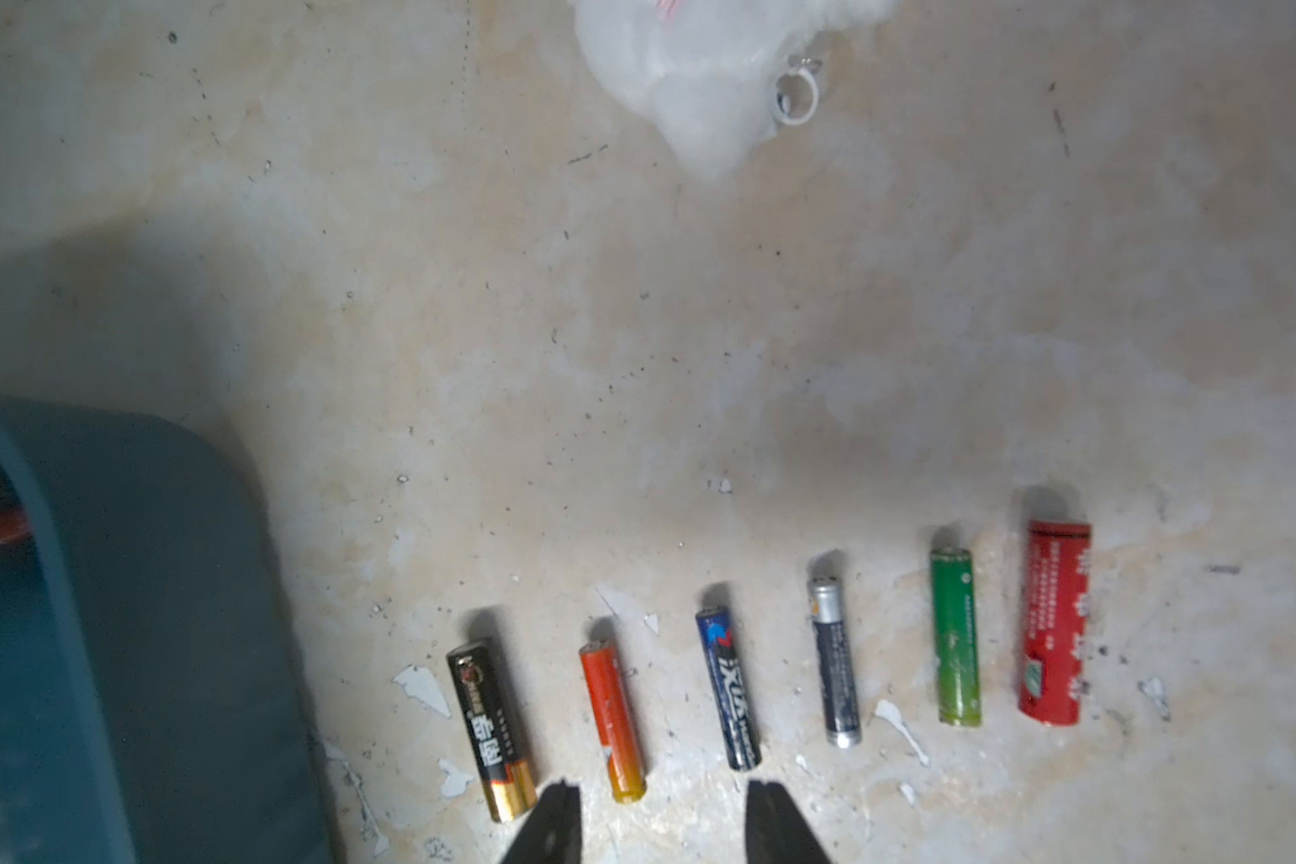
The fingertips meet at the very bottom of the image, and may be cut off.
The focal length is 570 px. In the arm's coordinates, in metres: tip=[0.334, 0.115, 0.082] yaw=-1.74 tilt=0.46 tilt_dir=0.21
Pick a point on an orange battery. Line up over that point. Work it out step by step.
Orange battery: at (600, 667)
Where the gripper would land: (699, 671)
Gap right in the picture ≈ -0.028 m
Gap up in the picture ≈ 0.002 m
Picture right, in the arm's axes = (cos(yaw), sin(yaw)) = (cos(-1.74), sin(-1.74)) = (-0.168, -0.986)
Picture up, in the arm's axes = (-sin(yaw), cos(yaw)) = (0.986, -0.168)
Move = gap right × picture right + gap up × picture up = -0.028 × (-0.168, -0.986) + 0.002 × (0.986, -0.168) = (0.007, 0.027) m
Goal = tip + move = (0.334, 0.115) + (0.007, 0.027) = (0.341, 0.142) m
Length of the move = √(0.007² + 0.027²) = 0.028 m
Lined up before moving (within 0.02 m)? 0.028 ≥ 0.02, so no
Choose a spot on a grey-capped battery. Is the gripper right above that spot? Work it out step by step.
Grey-capped battery: at (842, 723)
Where the gripper would land: (699, 671)
Gap right in the picture ≈ 0.039 m
Gap up in the picture ≈ -0.008 m
Picture right, in the arm's axes = (cos(yaw), sin(yaw)) = (cos(-1.74), sin(-1.74)) = (-0.168, -0.986)
Picture up, in the arm's axes = (-sin(yaw), cos(yaw)) = (0.986, -0.168)
Move = gap right × picture right + gap up × picture up = 0.039 × (-0.168, -0.986) + (-0.008) × (0.986, -0.168) = (-0.014, -0.037) m
Goal = tip + move = (0.334, 0.115) + (-0.014, -0.037) = (0.320, 0.078) m
Length of the move = √((-0.014)² + (-0.037)²) = 0.040 m
Lined up (within 0.02 m)? 0.040 ≥ 0.02, so no
